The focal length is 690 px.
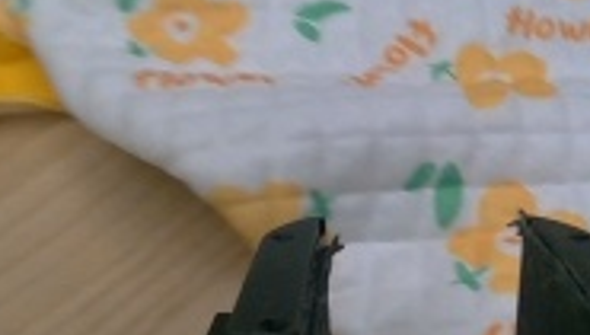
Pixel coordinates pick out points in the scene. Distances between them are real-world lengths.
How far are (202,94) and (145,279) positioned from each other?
4.3 centimetres

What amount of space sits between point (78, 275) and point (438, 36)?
4.06 inches

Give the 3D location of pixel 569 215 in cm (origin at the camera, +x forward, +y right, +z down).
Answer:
(14.1, 5.8, 1.0)

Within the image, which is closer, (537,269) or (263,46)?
(537,269)

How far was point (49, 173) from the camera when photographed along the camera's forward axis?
17.6cm

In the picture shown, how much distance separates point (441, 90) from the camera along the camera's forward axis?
0.519 feet

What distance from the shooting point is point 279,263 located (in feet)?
0.293

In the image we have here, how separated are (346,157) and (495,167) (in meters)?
0.033

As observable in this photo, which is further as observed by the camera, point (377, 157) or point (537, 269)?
point (377, 157)

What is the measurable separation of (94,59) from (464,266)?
0.100 m

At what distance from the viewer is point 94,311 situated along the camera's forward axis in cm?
15.3

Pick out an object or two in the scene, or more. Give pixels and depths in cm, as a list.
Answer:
- dress [508, 62]: 16.8 cm

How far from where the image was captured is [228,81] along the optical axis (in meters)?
0.166

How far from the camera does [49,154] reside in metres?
0.180

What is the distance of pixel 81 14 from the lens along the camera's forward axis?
0.604ft

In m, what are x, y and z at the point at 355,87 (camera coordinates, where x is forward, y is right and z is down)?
(0.160, 0.014, -0.018)

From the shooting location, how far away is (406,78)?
16.5 cm
